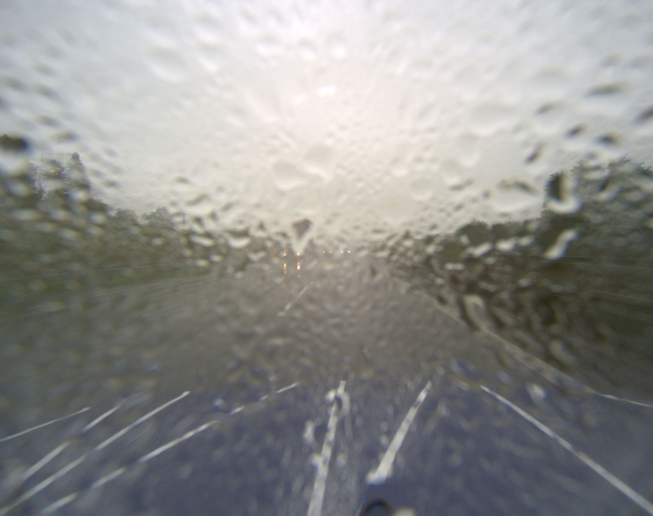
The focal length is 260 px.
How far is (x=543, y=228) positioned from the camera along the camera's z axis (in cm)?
3503

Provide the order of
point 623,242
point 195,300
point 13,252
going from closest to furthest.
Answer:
1. point 195,300
2. point 13,252
3. point 623,242

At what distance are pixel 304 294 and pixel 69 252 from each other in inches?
637

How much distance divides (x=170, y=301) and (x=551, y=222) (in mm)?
44538

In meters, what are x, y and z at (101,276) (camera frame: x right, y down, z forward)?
(-11.19, 0.91, 13.88)

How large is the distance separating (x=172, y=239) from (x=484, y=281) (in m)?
30.9

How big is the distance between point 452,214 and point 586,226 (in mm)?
39883

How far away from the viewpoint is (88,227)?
22.4 meters

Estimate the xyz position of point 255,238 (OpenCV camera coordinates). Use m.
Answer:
(-14.93, -4.35, 56.91)

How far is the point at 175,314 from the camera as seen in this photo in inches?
285

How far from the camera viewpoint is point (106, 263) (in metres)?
17.2

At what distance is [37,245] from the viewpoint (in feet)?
52.7

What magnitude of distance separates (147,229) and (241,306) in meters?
23.6

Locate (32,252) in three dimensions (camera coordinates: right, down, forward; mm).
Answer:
(-15522, -300, 14984)

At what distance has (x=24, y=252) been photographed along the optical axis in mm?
14504

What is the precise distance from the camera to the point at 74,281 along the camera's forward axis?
12.6m

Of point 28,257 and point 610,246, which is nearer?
point 28,257

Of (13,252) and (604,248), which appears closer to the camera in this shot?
(13,252)

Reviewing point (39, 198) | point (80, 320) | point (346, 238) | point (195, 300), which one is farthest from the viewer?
point (39, 198)

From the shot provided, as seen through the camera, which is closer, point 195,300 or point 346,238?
point 346,238

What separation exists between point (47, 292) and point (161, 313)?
8711 millimetres

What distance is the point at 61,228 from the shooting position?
2012cm

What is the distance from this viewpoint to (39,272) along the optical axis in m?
14.2
